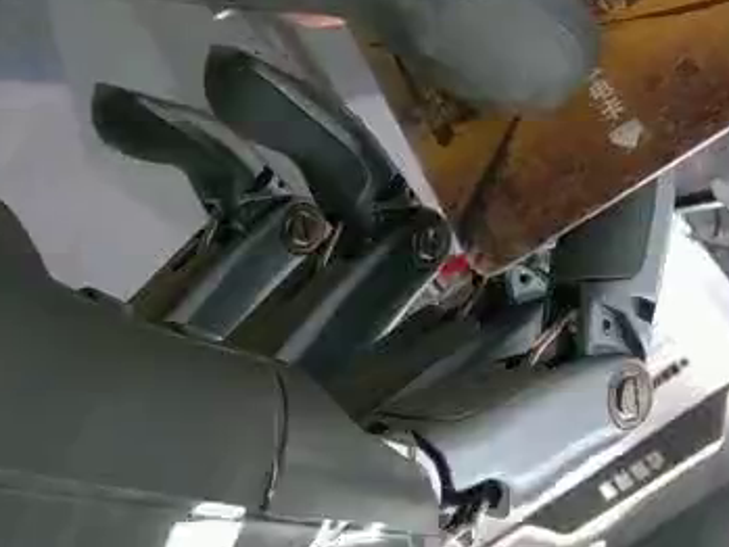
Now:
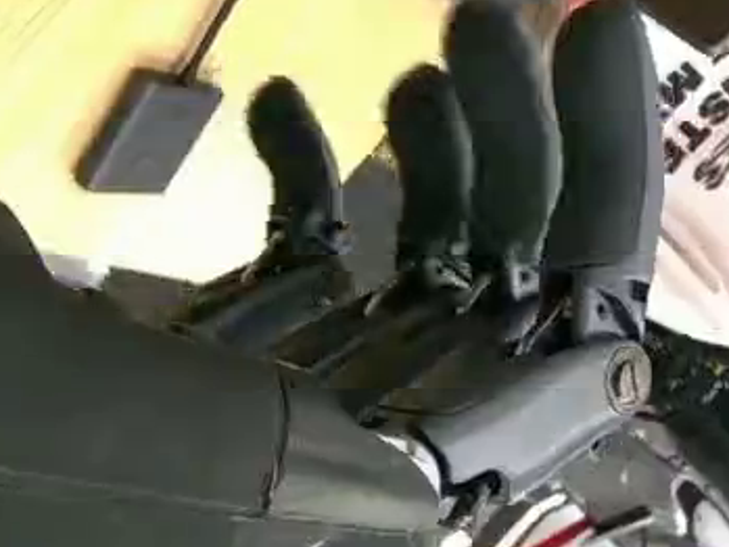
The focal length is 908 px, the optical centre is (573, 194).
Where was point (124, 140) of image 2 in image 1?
out of view
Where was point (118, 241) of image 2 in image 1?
out of view
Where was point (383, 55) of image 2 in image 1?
out of view
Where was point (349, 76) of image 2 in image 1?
out of view
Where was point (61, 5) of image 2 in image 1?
out of view
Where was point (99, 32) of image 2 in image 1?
out of view
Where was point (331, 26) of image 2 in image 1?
out of view
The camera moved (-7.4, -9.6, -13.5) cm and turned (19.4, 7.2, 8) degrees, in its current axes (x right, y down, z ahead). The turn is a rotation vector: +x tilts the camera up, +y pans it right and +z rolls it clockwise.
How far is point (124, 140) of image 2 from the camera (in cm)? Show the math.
In image 1: out of view, so can't triangulate
Depth by eye ~ 45.8 cm
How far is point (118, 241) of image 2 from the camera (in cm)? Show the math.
In image 1: out of view, so can't triangulate
Depth by eye ~ 52.2 cm
